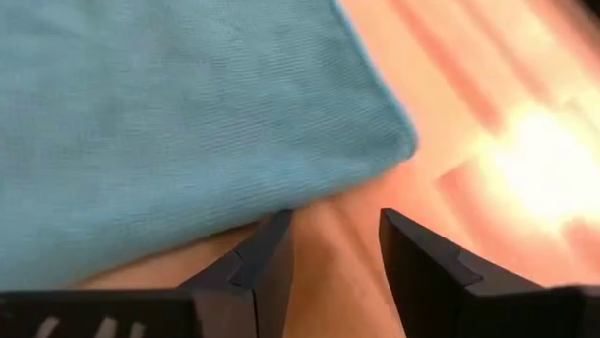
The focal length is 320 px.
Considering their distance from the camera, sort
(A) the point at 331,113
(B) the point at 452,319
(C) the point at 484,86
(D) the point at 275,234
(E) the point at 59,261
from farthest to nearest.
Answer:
1. (C) the point at 484,86
2. (A) the point at 331,113
3. (E) the point at 59,261
4. (D) the point at 275,234
5. (B) the point at 452,319

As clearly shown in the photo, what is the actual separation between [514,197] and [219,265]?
5.54 inches

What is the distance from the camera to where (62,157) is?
0.117m

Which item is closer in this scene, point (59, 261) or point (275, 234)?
point (275, 234)

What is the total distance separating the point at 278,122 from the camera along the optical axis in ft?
0.440

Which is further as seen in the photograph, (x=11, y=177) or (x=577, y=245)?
(x=577, y=245)

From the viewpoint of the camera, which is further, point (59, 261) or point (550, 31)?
point (550, 31)

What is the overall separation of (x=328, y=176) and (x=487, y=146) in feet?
0.279

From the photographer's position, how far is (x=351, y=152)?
0.437 ft

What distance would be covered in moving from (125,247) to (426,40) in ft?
0.553

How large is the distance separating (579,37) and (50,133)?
0.959 ft

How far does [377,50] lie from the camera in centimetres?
15.8

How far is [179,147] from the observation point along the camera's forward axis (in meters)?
0.125

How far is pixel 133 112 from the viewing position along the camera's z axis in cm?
12.7

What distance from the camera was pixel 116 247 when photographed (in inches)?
4.32

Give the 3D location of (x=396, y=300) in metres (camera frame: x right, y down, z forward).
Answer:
(0.028, 0.037, 0.090)

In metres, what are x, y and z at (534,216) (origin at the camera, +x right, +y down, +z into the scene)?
(0.109, 0.022, 0.144)

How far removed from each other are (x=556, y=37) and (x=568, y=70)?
2.5 cm

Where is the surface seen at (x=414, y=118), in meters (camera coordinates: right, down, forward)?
(0.054, -0.024, 0.148)

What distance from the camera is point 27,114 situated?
4.70 inches

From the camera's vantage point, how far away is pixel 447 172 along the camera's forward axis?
0.465ft

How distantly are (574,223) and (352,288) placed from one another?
4.63 inches

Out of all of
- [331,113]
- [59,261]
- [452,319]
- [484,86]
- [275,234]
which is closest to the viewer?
[452,319]
